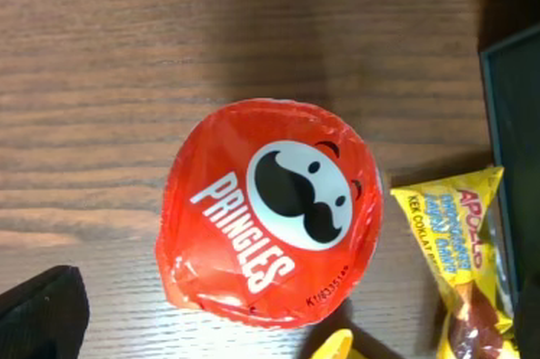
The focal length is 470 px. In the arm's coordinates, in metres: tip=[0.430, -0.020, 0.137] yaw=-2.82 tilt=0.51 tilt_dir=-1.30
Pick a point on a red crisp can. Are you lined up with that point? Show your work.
Red crisp can: at (270, 225)
Where the gripper would land: (290, 249)
Error right in the picture ≈ -0.006 m
Error up in the picture ≈ 0.006 m
Picture right, in the arm's axes = (cos(yaw), sin(yaw)) = (cos(-2.82), sin(-2.82)) = (-0.949, -0.316)
Picture up, in the arm's axes = (-sin(yaw), cos(yaw)) = (0.316, -0.949)
Move = error right * picture right + error up * picture up = -0.006 * (-0.949, -0.316) + 0.006 * (0.316, -0.949) = (0.008, -0.004) m
New position = tip + move = (0.430, -0.020) + (0.008, -0.004) = (0.438, -0.024) m
Length of the move = sqrt(0.008^2 + (-0.004)^2) = 0.009 m
Lined up (within 0.02 m)? 0.009 < 0.02, so yes
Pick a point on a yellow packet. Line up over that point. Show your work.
Yellow packet: at (443, 204)
Where the gripper would land: (290, 249)
Error right in the picture ≈ 0.073 m
Error up in the picture ≈ 0.005 m
Picture right, in the arm's axes = (cos(yaw), sin(yaw)) = (cos(-2.82), sin(-2.82)) = (-0.949, -0.316)
Picture up, in the arm's axes = (-sin(yaw), cos(yaw)) = (0.316, -0.949)
Move = error right * picture right + error up * picture up = 0.073 * (-0.949, -0.316) + 0.005 * (0.316, -0.949) = (-0.068, -0.028) m
New position = tip + move = (0.430, -0.020) + (-0.068, -0.028) = (0.362, -0.048) m
Length of the move = sqrt((-0.068)^2 + (-0.028)^2) = 0.074 m
Lined up before moving (within 0.02 m)? 0.074 >= 0.02, so no
